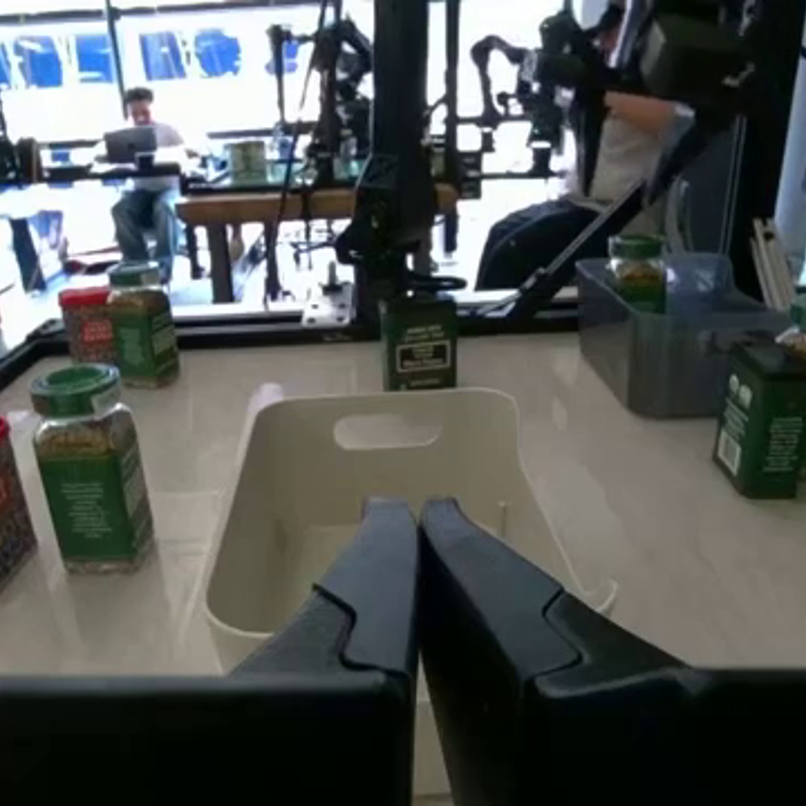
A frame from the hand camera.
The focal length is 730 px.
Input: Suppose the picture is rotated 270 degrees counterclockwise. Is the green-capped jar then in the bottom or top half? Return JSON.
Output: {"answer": "top"}
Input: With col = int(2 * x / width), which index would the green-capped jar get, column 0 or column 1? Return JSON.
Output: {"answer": "column 0"}
